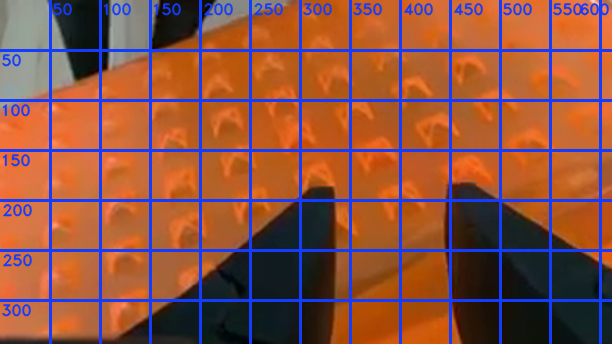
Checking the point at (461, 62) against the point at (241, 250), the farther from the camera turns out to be the point at (461, 62).
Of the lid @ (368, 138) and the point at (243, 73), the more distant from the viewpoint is the point at (243, 73).
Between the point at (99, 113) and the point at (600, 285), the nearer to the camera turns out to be the point at (600, 285).
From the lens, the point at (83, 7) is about 0.26 m away.
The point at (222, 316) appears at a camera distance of 0.07 m.
